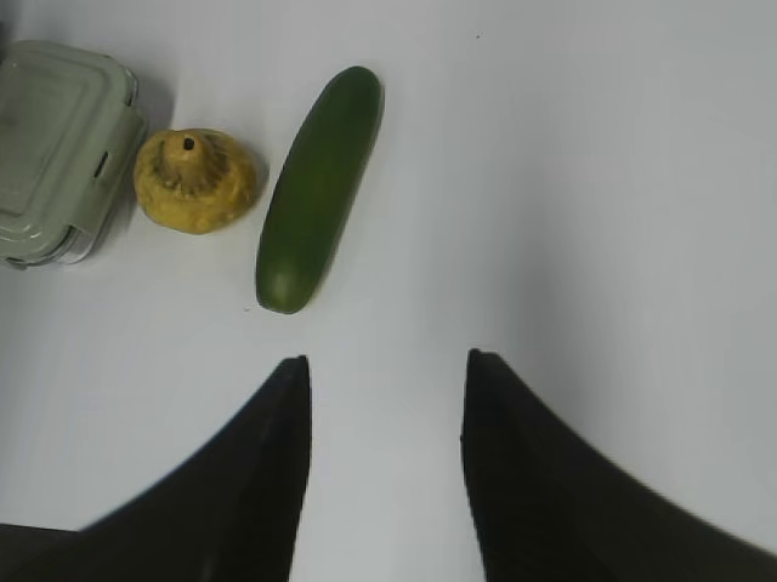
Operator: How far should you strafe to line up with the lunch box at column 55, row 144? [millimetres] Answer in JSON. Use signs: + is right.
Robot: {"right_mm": -202}
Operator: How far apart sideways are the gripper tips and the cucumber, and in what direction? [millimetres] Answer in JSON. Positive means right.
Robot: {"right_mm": -38}
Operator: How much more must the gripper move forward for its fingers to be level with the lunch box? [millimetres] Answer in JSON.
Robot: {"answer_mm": 283}
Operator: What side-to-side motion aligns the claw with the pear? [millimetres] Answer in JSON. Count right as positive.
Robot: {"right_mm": -108}
